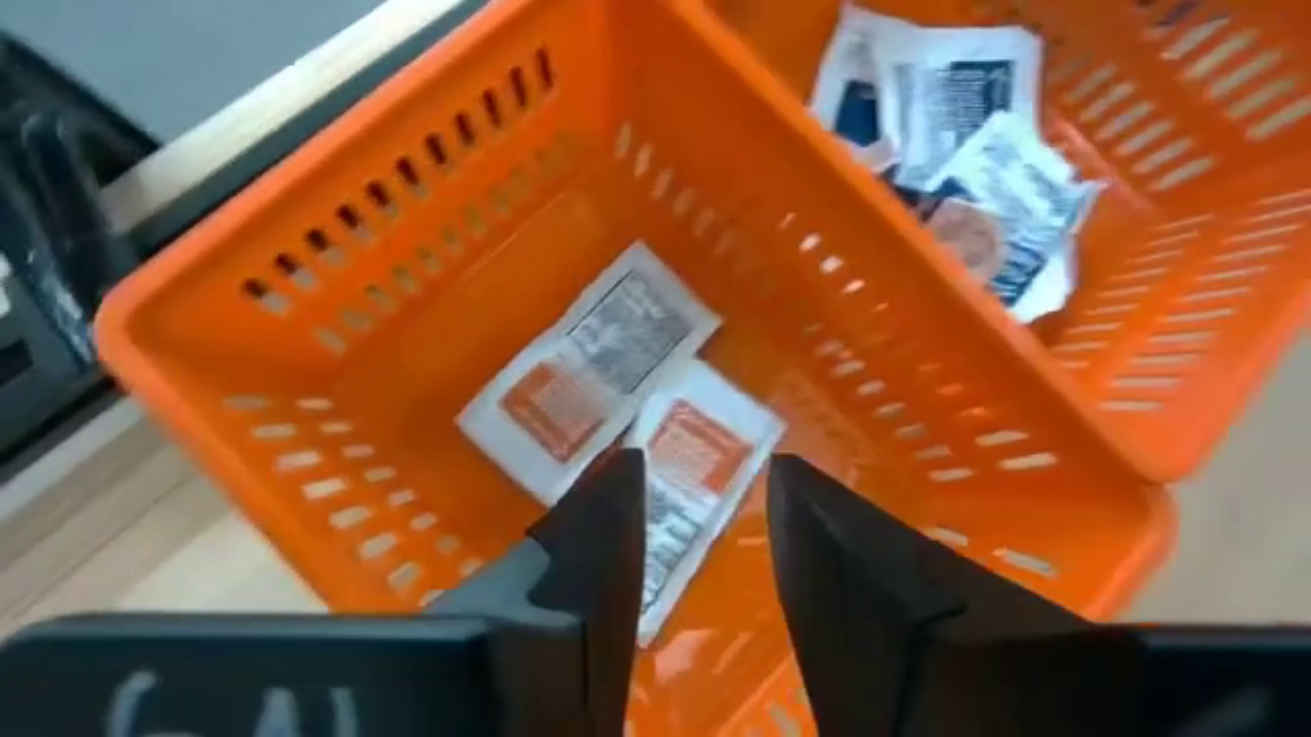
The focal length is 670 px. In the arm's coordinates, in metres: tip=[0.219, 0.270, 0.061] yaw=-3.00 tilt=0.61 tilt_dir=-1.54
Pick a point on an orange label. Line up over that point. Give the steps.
Orange label: at (699, 453)
Spot straight below the gripper: (687, 507)
Offset right in the image ≈ 0.003 m
Offset up in the image ≈ 0.013 m
Image right, in the arm's axes = (cos(yaw), sin(yaw)) = (cos(-3.00), sin(-3.00)) = (-0.990, -0.141)
Image up, in the arm's axes = (-sin(yaw), cos(yaw)) = (0.141, -0.990)
Move = offset right × image right + offset up × image up = 0.003 × (-0.990, -0.141) + 0.013 × (0.141, -0.990) = (-0.001, -0.013) m
Target = tip + move = (0.219, 0.270) + (-0.001, -0.013) = (0.218, 0.257) m
Distance to move = √((-0.001)² + (-0.013)²) = 0.013 m
Lined up to begin with (within 0.02 m)? 0.013 < 0.02, so yes
